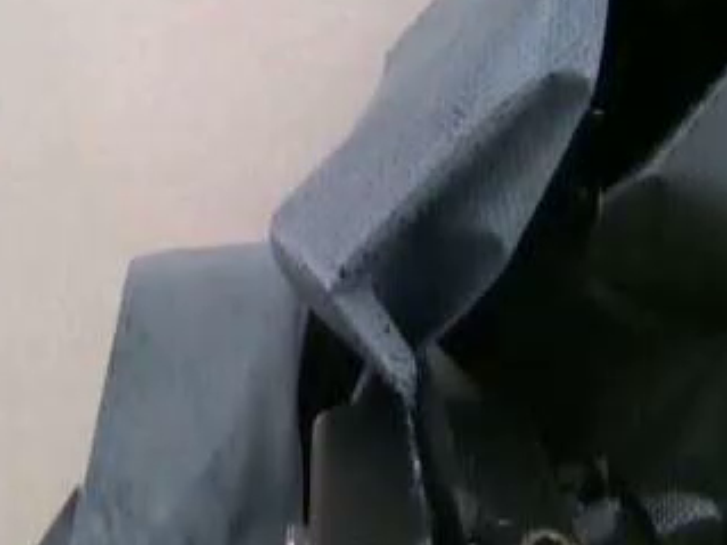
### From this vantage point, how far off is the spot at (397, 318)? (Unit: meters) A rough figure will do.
approximately 0.11 meters

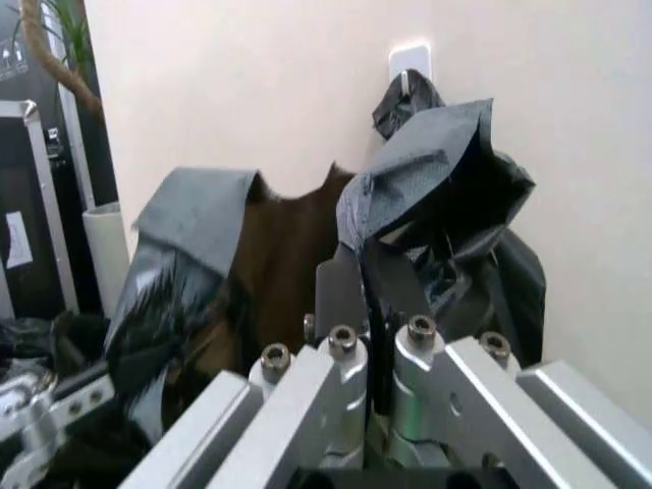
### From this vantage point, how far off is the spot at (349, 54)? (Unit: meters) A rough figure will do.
approximately 0.43 meters

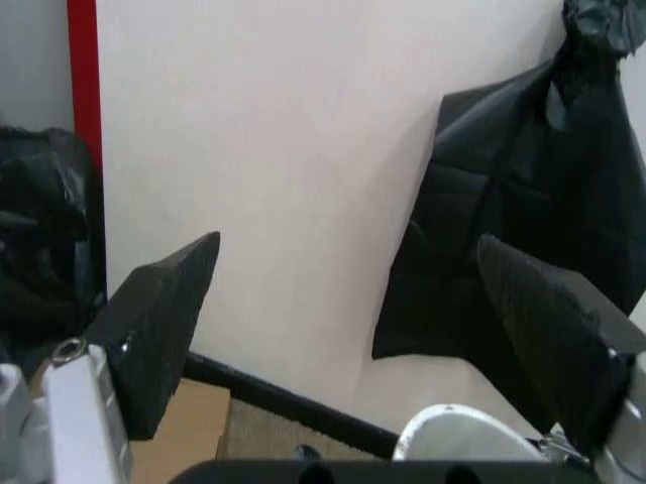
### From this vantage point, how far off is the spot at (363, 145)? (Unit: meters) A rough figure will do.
approximately 0.44 meters

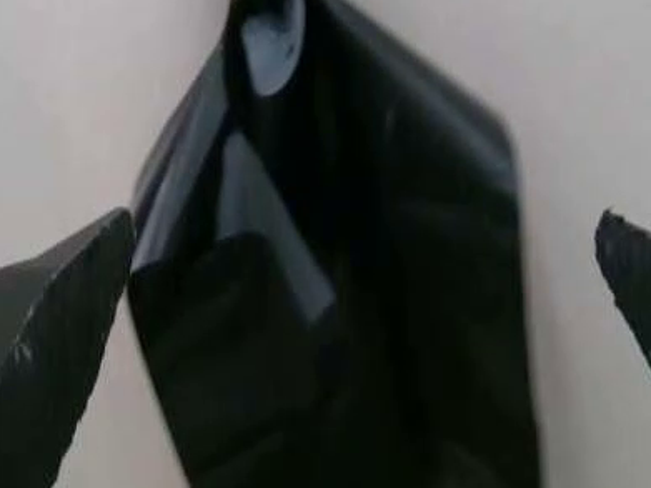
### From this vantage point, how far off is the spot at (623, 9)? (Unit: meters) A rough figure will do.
approximately 0.32 meters

